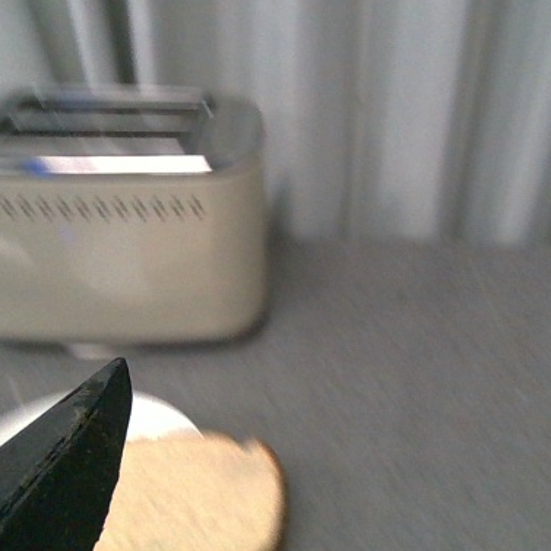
If the aim is to nudge the bread @ x=195, y=518 so it ends up nearer the toaster @ x=100, y=211, should the gripper contact the bread @ x=195, y=518 on its right or left side from the camera's perspective?
=> right
Suppose the image were accidentally flipped horizontally. Would the toaster @ x=100, y=211 then show up to the right or left of the bread @ x=195, y=518?
=> right
